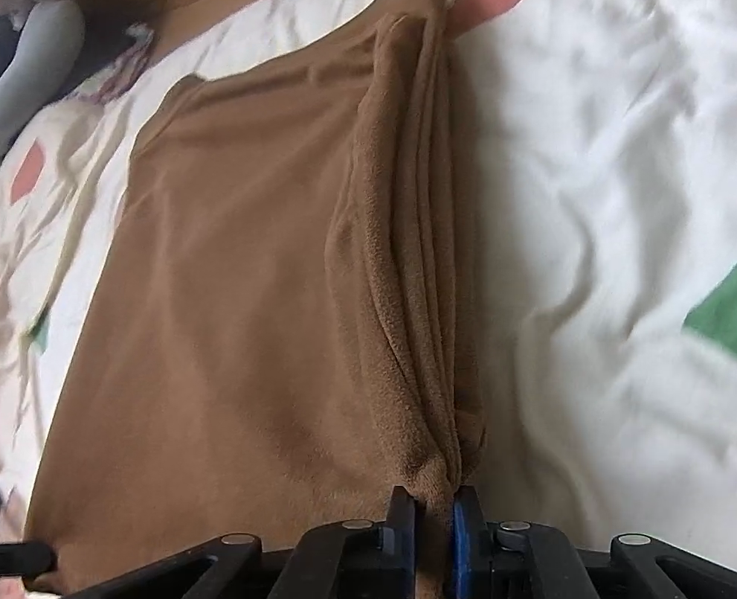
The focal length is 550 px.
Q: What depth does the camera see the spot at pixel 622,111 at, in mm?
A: 217 millimetres
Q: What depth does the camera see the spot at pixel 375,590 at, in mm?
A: 86 millimetres
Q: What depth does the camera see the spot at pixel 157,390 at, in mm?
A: 248 millimetres
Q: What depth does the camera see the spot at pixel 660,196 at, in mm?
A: 195 millimetres
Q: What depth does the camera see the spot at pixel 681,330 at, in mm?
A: 176 millimetres
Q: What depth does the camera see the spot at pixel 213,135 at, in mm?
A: 305 millimetres
